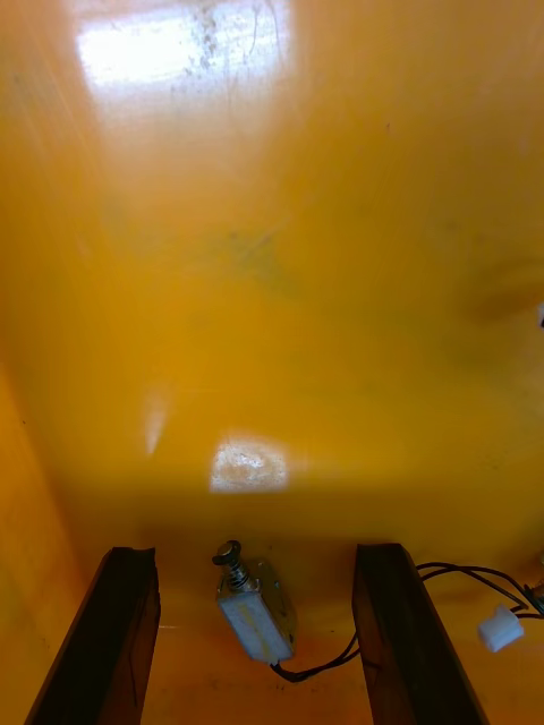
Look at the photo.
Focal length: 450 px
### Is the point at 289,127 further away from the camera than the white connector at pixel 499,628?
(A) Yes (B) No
B

